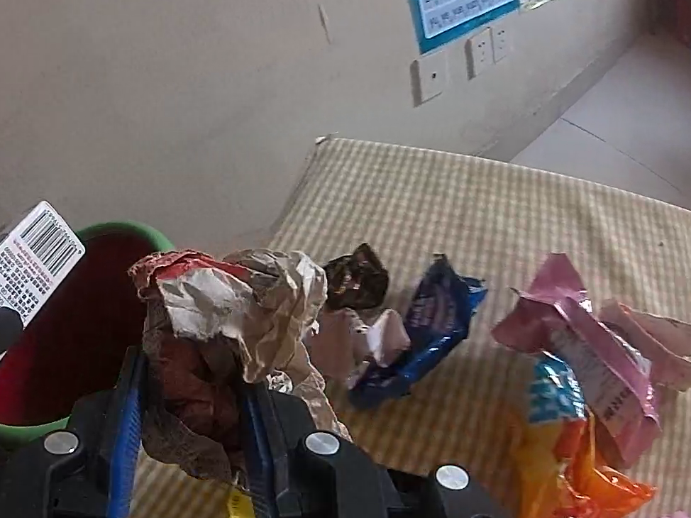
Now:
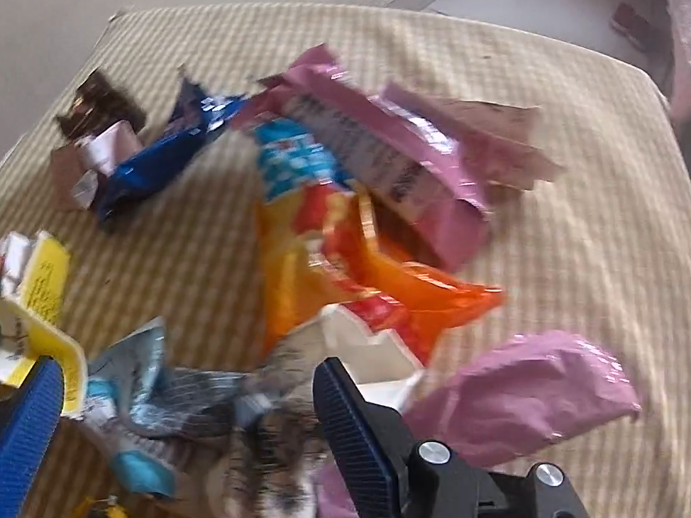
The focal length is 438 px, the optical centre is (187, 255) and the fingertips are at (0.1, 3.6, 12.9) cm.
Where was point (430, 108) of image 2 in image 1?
[634, 328]
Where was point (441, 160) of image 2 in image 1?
[643, 384]
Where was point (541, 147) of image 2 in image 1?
out of view
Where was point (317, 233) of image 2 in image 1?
[567, 459]
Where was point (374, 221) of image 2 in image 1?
[594, 440]
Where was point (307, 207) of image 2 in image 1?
[564, 436]
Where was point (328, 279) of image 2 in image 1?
[564, 491]
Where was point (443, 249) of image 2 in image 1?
[627, 454]
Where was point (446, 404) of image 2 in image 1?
out of view
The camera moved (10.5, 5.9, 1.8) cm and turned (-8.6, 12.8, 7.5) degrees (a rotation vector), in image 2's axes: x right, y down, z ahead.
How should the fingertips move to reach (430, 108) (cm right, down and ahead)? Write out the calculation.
In image 1: (634, 328)
Lens distortion: too large to triangulate
Depth by eye ≈ 19.3 cm
Right of the camera ≈ 12.6 cm
Down from the camera ≈ -7.6 cm
Offset = (right, down, depth) - fingertips = (12.6, -7.6, 19.3) - (0.1, 3.6, 12.9) = (12.5, -11.2, 6.4) cm
Between the fingers? no
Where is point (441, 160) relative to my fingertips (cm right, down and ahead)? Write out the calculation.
In image 1: (643, 384)
Lens distortion: too large to triangulate
Depth by eye ≈ 16.9 cm
Right of the camera ≈ 11.4 cm
Down from the camera ≈ -4.3 cm
Offset = (right, down, depth) - fingertips = (11.4, -4.3, 16.9) - (0.1, 3.6, 12.9) = (11.3, -7.9, 4.0) cm
Between the fingers? no
